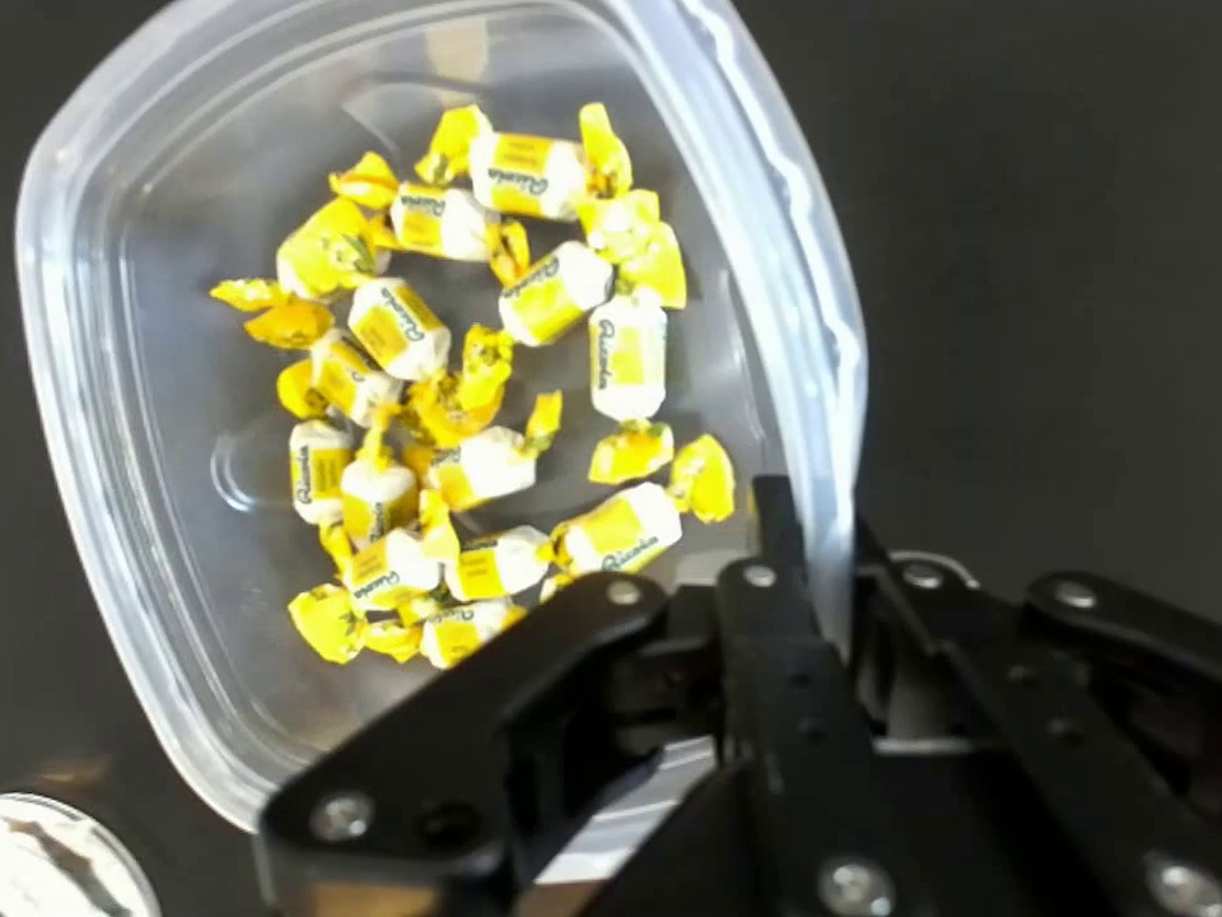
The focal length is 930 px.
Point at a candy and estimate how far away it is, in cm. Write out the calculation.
Pixel: (322, 447)
Edges: (321, 420), (321, 522)
Apparent size = 522 − 420 = 102 px
Physical size ≈ 2.7 cm
Depth = focal length × physical size / apparent size = 930 × 2.7 / 102 = 24.6 cm
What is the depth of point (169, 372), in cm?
24.5
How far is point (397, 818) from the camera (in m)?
0.085
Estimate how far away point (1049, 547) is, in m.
0.236
